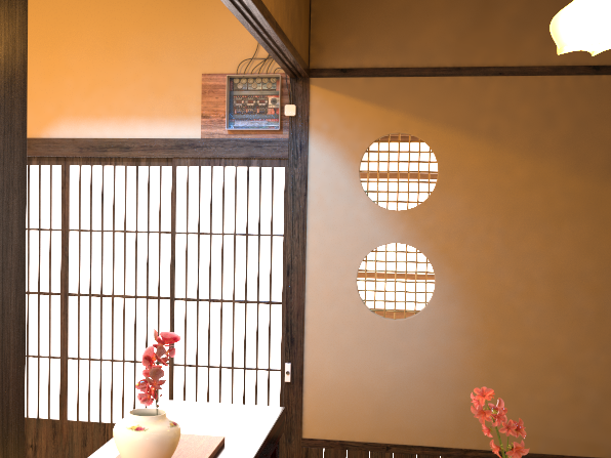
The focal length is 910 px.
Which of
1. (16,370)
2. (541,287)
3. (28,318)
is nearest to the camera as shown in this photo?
(16,370)

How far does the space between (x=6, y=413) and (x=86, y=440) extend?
4.25 meters

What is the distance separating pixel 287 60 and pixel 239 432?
6.77 ft

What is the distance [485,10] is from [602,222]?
1.27 m

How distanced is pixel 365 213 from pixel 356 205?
67 millimetres

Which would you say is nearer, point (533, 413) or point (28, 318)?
point (533, 413)

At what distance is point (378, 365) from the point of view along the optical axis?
16.5 feet

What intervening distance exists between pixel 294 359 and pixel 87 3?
2.34 meters

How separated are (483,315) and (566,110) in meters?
1.16

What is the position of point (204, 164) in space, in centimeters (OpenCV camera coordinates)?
(-57, -36, 512)

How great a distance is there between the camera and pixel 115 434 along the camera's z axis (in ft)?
8.03

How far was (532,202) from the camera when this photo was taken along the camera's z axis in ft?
16.1

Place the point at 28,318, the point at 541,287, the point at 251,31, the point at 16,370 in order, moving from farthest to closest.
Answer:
the point at 28,318
the point at 541,287
the point at 251,31
the point at 16,370

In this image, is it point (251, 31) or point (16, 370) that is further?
point (251, 31)

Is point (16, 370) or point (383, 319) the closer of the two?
point (16, 370)

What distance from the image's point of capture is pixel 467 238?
16.3 feet

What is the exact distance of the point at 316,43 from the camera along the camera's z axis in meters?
5.02

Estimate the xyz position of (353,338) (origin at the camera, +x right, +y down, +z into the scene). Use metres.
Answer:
(0.26, 0.60, 5.04)

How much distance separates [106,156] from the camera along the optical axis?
5155mm

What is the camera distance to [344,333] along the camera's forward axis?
5040mm

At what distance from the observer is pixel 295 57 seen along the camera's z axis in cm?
439

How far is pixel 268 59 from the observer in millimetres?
5047

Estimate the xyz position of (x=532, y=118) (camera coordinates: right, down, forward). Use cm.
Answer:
(119, -58, 491)
